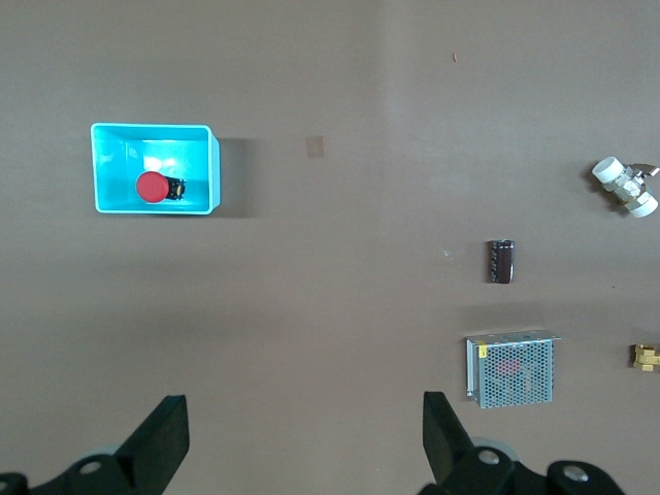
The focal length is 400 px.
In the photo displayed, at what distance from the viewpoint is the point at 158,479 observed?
12.5cm

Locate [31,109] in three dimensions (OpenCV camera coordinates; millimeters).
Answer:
(-413, -195, 542)

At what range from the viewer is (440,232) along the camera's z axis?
23.18 inches

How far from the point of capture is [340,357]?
609mm

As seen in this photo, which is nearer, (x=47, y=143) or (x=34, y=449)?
(x=47, y=143)

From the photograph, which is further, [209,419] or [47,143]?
[209,419]

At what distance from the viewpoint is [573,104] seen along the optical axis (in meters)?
0.570

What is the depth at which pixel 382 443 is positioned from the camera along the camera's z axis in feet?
2.071

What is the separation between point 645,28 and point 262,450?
835 mm

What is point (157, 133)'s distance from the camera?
1.706 feet

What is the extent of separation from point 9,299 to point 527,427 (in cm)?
81.4

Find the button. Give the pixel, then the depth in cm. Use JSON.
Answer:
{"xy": [152, 187], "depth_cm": 48.7}

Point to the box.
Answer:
(205,171)

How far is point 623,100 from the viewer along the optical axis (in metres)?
0.572

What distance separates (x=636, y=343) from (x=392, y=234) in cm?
43.0

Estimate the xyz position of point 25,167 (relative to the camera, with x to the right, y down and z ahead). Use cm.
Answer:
(-42.9, -11.8, 55.2)

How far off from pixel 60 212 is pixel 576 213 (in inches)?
29.64

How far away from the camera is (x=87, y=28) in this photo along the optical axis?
53.1cm
